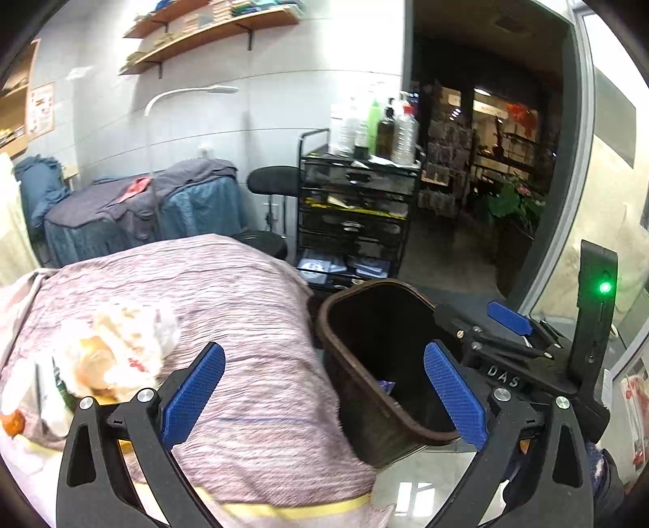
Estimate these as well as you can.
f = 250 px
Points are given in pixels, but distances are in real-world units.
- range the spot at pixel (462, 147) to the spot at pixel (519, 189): 0.9 m.
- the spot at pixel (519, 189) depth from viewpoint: 1.6 m.
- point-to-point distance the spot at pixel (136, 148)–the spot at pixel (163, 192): 1.1 m.
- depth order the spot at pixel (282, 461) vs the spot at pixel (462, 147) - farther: The spot at pixel (462, 147).
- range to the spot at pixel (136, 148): 1.2 m.
